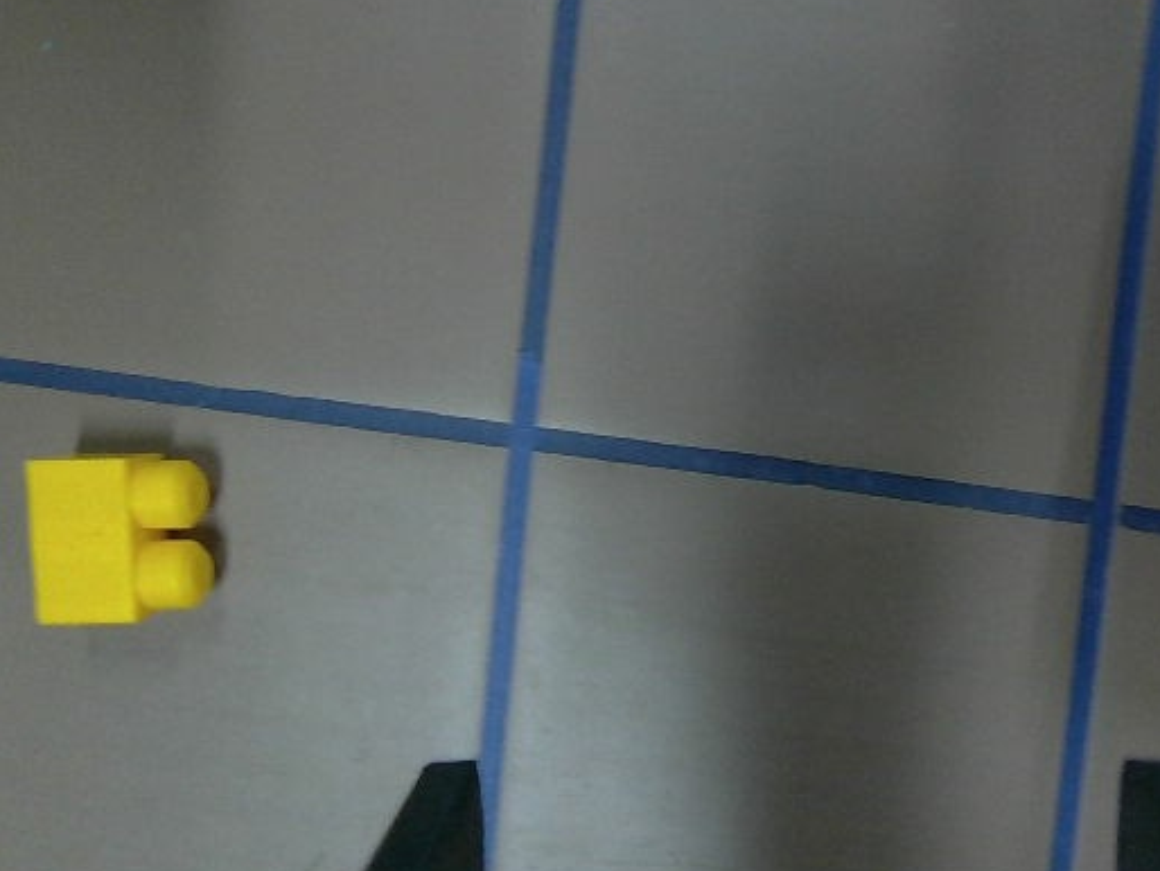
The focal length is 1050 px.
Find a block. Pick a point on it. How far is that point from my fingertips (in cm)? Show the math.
Where the fingertips would meet: pixel (807, 776), depth ≈ 16.0 cm
Block: pixel (111, 565), depth ≈ 39.5 cm
Ahead = object depth − fingertip depth = 39.5 − 16.0 = 23.5 cm
Right of the fingertips ≈ -24.5 cm
Down from the fingertips ≈ 0.5 cm
Total distance = √(ahead² + right² + down²) = √(23.5² + (-24.5)² + 0.5²) = 34.0 cm
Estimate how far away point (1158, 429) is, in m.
0.431
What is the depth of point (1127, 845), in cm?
14.3
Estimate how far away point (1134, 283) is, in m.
0.429
